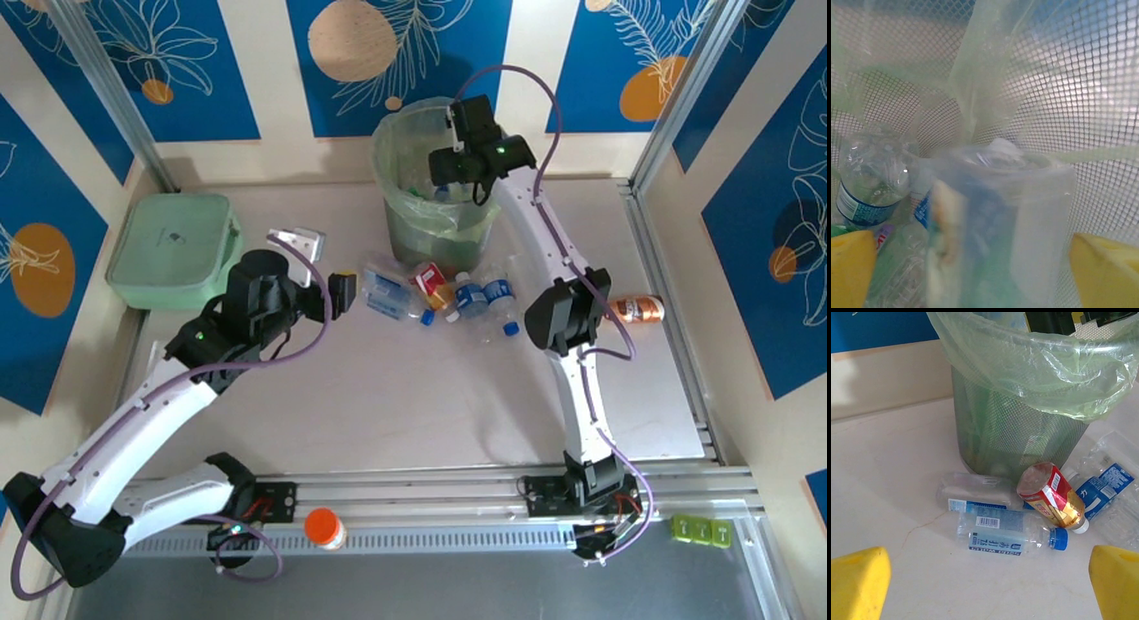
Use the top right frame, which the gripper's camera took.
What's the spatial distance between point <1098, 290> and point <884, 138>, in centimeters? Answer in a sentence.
From point <1098, 290> to point <884, 138> it is 17.1 cm.
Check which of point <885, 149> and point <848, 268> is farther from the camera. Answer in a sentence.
Between point <848, 268> and point <885, 149>, the one that lies farther from the camera is point <885, 149>.
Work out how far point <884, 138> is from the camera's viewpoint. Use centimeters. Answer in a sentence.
The camera is separated from point <884, 138> by 19.4 cm.
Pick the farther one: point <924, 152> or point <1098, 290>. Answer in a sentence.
Of the two, point <924, 152> and point <1098, 290>, the farther is point <924, 152>.
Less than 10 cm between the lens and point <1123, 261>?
yes
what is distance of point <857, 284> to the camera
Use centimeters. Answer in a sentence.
Seen from the camera, point <857, 284> lies at a depth of 7.9 cm.
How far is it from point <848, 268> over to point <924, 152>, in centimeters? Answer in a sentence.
In the real scene, point <848, 268> and point <924, 152> are separated by 14.4 cm, point to point.
